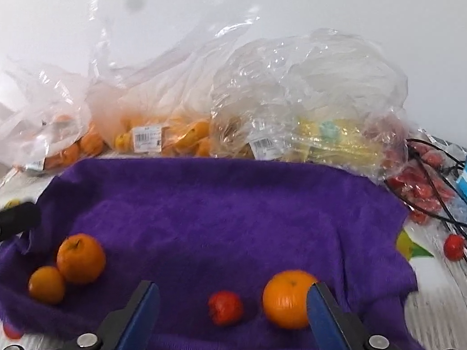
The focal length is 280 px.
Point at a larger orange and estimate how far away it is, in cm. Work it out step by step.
Location: (286, 291)
Opposite edges: (282, 327), (293, 270)
Size in pixels = √((293 − 282)² + (327 − 270)²) = 58 px
Physical size ≈ 3.9 cm
Distance from the camera = focal length × physical size ÷ size in pixels = 280 × 3.9 ÷ 58 = 18.8 cm
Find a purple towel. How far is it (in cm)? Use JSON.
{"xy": [196, 227], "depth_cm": 26.6}
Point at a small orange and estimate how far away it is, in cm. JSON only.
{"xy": [81, 255], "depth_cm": 19.8}
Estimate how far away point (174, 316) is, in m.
0.194
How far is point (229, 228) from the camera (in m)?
0.263
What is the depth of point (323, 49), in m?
0.145
